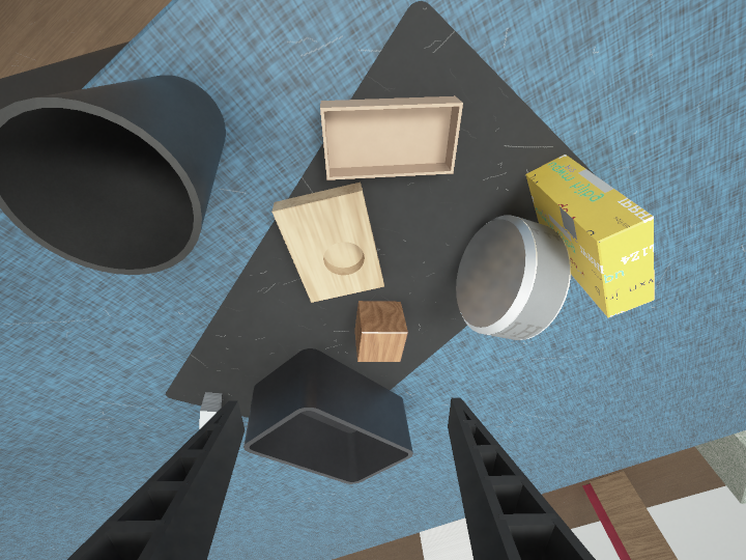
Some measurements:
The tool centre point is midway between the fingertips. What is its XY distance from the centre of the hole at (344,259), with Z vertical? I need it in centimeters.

3 centimetres

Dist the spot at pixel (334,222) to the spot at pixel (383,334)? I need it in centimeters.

10 centimetres

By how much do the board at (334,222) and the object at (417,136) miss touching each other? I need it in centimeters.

1 centimetre

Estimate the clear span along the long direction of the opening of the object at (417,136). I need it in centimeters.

8 centimetres

